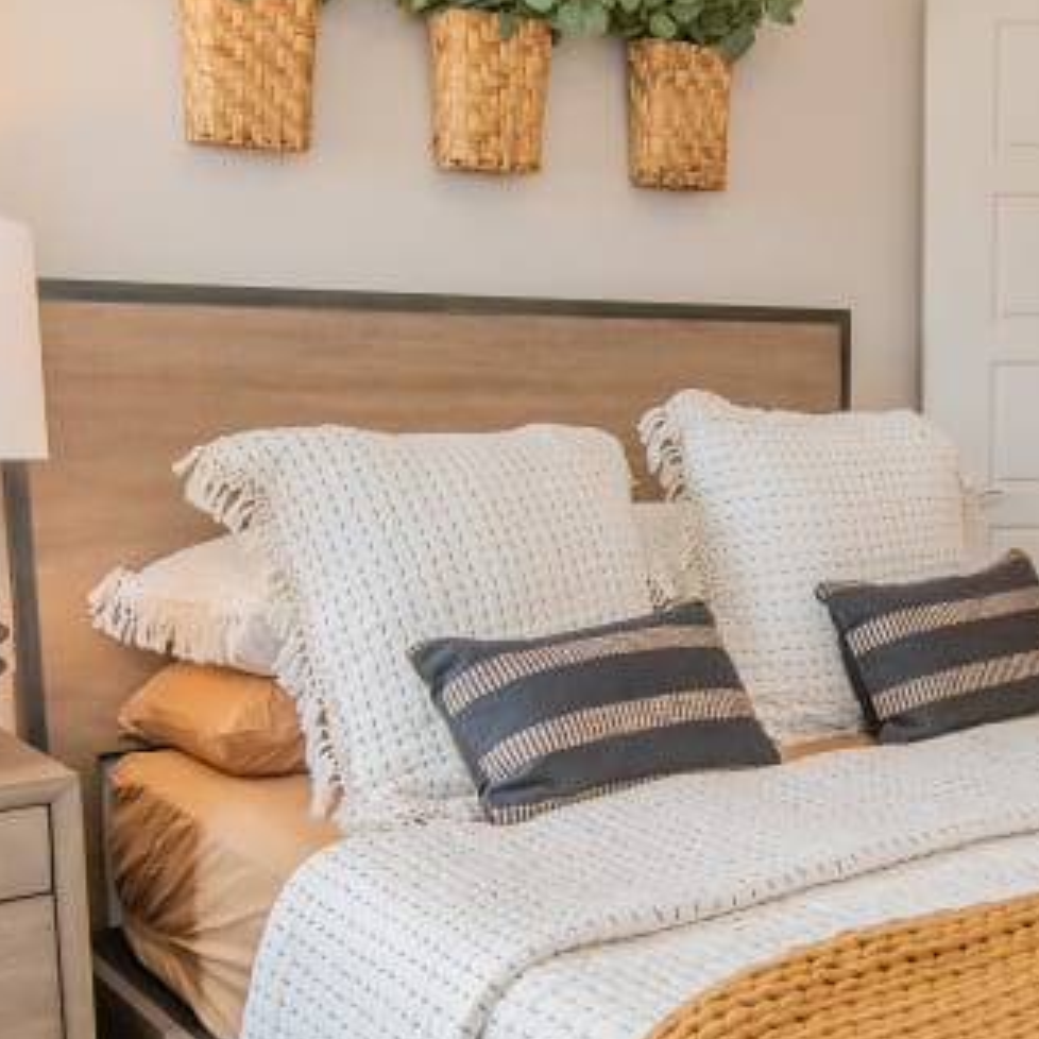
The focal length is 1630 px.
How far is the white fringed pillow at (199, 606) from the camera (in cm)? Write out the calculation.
Endpoints: (88, 595), (286, 630)
Real size ~ 28.1 cm
Apparent size = sqrt((286 - 88)**2 + (630 - 595)**2) = 201 px
Distance = focal length * real size / apparent size = 1630 * 28.1 / 201 = 227.9 cm
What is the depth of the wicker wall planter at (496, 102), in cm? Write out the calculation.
Endpoints: (481, 9), (481, 177)
Real size ~ 28.1 cm
Apparent size = 177 - 9 = 168 px
Distance = focal length * real size / apparent size = 1630 * 28.1 / 168 = 272.6 cm
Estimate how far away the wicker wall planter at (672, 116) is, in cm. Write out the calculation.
Endpoints: (679, 41), (679, 193)
Real size ~ 27.7 cm
Apparent size = 193 - 41 = 152 px
Distance = focal length * real size / apparent size = 1630 * 27.7 / 152 = 297.0 cm
